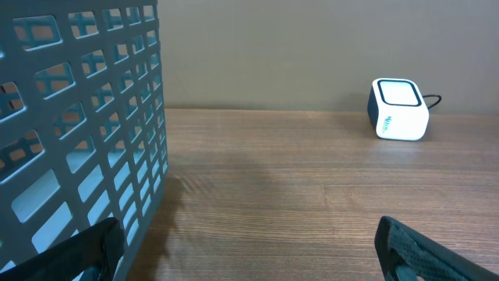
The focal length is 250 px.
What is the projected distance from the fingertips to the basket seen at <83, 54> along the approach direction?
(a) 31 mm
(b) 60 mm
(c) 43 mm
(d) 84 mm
d

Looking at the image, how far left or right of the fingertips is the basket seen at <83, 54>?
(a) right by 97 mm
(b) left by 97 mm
b

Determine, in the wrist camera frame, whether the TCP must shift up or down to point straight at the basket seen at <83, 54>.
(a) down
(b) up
b

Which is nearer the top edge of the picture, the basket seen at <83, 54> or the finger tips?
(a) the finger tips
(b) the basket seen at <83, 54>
b

